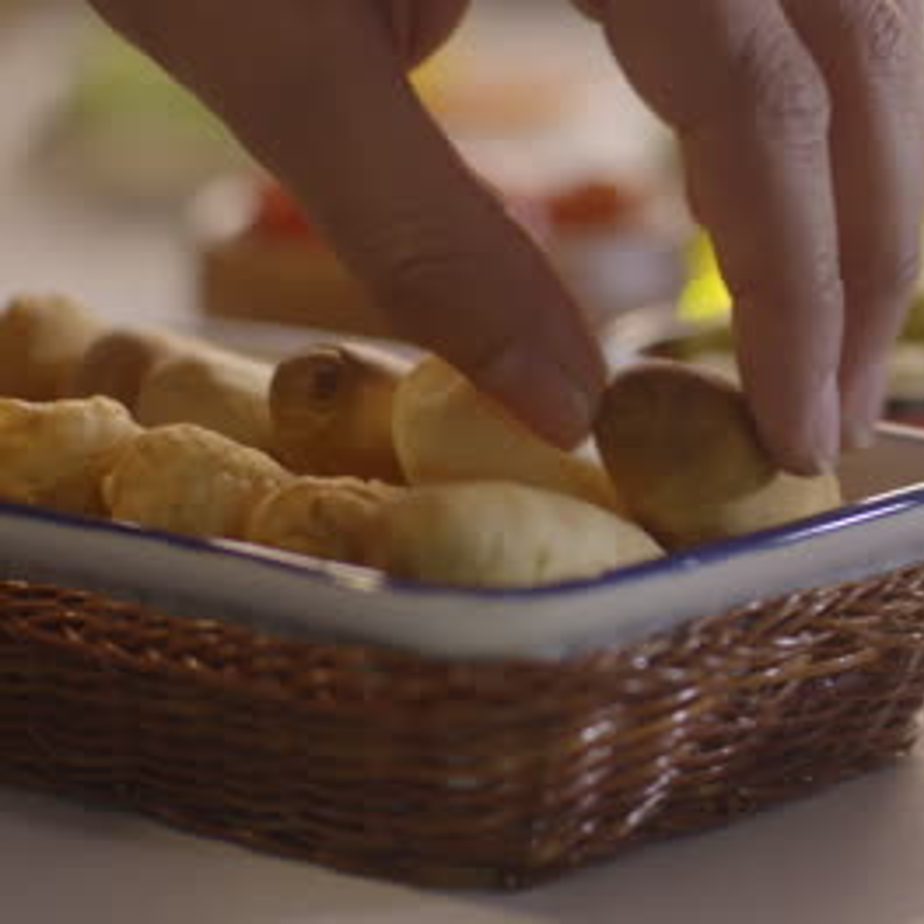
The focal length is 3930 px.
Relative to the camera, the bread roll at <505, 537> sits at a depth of 31.1 inches.
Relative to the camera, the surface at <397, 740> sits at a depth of 31.1 inches.
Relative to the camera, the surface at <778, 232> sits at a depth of 32.9 inches.
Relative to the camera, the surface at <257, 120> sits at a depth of 32.4 inches.
